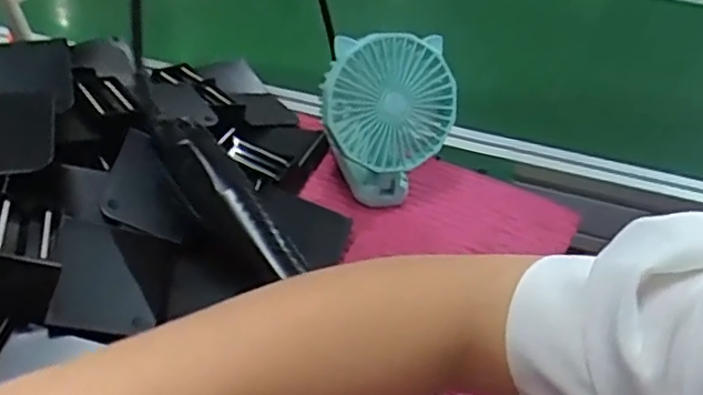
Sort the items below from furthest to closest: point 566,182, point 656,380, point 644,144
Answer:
point 644,144 → point 566,182 → point 656,380

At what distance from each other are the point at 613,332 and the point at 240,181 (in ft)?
0.79

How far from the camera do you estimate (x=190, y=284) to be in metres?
0.42

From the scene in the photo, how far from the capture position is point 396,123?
0.51 metres

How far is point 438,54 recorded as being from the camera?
0.50 m

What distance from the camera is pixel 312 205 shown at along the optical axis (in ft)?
1.61

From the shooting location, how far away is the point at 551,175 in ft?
2.04

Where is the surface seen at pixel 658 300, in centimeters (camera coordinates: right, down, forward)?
(12.5, 4.2, 27.8)

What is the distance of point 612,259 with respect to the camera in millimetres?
284

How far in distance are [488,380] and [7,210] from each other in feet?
0.88

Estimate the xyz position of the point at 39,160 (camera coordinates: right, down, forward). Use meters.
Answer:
(-0.182, -0.022, 0.399)

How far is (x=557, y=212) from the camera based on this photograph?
55.2cm

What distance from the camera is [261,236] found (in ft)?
1.30

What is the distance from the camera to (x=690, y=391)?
25.2 centimetres

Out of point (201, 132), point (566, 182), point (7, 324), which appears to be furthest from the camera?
point (566, 182)

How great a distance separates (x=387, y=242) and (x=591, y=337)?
240 mm

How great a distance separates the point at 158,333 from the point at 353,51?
264 millimetres

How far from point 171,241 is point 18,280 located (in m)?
0.11

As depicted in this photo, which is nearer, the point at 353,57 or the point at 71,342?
the point at 71,342

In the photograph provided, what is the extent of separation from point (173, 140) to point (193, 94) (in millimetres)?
149

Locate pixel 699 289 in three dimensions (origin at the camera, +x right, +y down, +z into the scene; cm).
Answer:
(13.6, 3.6, 26.8)

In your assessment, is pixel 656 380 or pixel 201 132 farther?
pixel 201 132

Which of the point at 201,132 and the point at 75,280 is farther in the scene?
the point at 201,132
